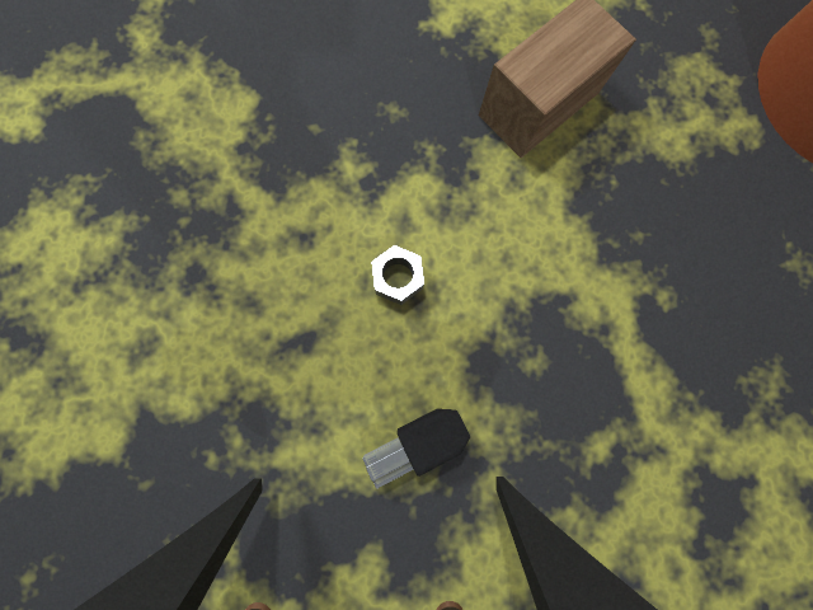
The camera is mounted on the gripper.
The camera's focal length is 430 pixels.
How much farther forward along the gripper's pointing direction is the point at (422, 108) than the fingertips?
Around 6.9 cm forward.
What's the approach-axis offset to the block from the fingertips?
I'd say 3.7 cm.
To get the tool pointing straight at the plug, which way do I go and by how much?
It needs 1.3 cm to the right and 0.8 cm up.
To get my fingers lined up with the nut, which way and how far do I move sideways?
Something like 0.9 cm to the right.
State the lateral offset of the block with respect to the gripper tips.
6.3 cm to the right, approximately.
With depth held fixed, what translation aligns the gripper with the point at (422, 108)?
1.6 cm to the right and 13.7 cm up.
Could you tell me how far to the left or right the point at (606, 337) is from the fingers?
9.0 cm to the right, more or less.
